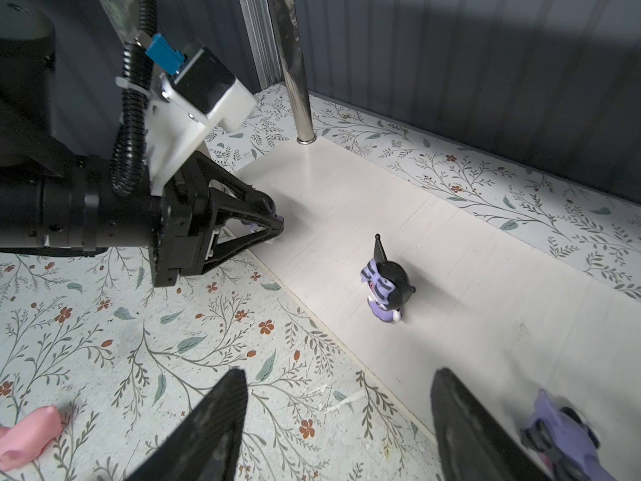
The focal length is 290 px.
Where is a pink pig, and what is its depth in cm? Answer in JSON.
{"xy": [23, 441], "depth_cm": 24.5}
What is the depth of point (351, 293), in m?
0.268
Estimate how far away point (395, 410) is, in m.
0.262
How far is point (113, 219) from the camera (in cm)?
18.1
